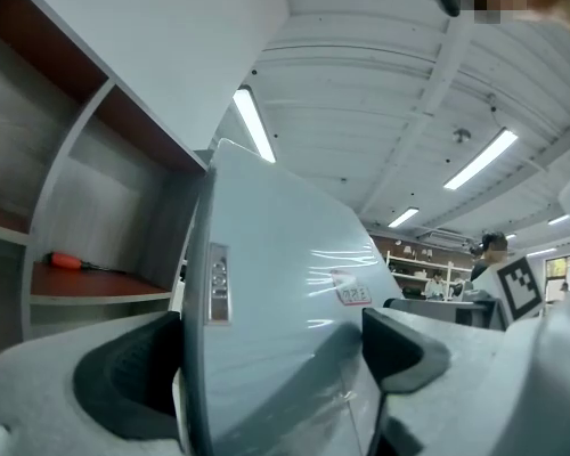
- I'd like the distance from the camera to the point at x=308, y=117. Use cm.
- 195.4 centimetres or so.
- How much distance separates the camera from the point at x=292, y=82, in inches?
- The camera is 59.1 inches from the point at x=292, y=82.
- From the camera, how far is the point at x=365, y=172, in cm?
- 277.9 centimetres from the camera.
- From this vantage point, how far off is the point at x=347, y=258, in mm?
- The point at x=347, y=258 sits about 129 millimetres away.
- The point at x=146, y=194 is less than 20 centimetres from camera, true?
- no
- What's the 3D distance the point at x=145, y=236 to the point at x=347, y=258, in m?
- Roughly 0.425 metres in a straight line.
